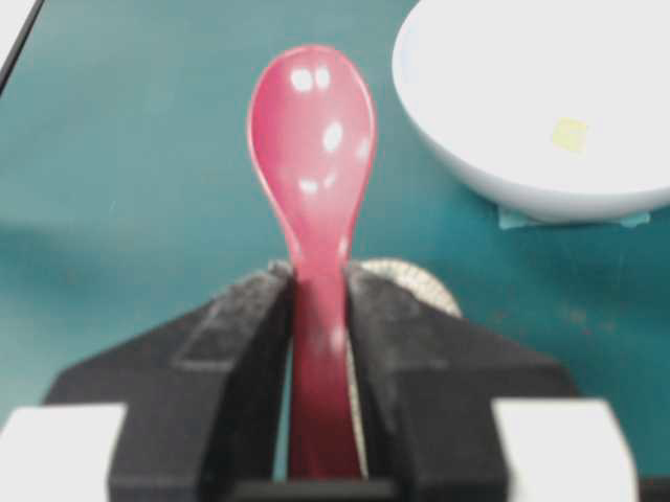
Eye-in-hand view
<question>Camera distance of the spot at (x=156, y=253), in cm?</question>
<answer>32.6 cm.</answer>
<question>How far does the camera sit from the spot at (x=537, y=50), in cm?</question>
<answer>34.5 cm.</answer>
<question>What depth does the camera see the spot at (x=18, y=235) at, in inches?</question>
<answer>13.5 in.</answer>
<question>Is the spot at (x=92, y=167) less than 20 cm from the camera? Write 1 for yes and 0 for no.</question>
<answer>0</answer>
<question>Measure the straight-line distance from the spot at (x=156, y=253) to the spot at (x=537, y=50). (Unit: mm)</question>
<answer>216 mm.</answer>
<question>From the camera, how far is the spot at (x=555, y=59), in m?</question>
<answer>0.344 m.</answer>
